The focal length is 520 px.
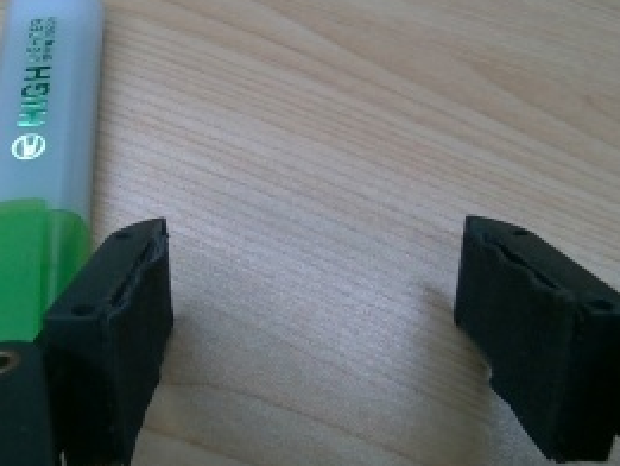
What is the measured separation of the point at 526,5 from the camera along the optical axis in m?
0.162

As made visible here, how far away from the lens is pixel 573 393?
0.067 meters

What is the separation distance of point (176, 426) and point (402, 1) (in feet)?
0.450

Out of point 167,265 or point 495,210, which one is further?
point 495,210

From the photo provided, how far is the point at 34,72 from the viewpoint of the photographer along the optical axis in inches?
4.65

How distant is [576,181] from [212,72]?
98 millimetres

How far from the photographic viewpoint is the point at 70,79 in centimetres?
12.0

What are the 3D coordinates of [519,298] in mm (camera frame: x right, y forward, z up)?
(29, 75, -9)

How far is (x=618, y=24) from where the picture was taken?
160 mm

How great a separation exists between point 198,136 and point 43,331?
0.079 metres

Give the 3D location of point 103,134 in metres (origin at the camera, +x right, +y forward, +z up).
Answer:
(-0.053, 0.129, 0.025)

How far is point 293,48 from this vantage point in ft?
0.485

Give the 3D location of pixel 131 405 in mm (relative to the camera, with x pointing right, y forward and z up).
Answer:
(-24, 68, -23)

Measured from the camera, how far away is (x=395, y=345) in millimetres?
107

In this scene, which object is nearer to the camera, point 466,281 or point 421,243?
point 466,281

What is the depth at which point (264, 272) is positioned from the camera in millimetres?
113

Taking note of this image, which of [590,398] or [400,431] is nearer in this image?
[590,398]

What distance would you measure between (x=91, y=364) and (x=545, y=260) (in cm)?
6.2

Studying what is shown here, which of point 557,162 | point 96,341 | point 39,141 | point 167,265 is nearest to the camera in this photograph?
point 96,341

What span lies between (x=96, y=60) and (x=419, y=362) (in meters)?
0.108

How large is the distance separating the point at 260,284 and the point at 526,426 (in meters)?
0.057

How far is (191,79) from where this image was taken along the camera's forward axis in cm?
14.0

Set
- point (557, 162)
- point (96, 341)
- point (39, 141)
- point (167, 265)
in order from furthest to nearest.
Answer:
point (557, 162) → point (39, 141) → point (167, 265) → point (96, 341)
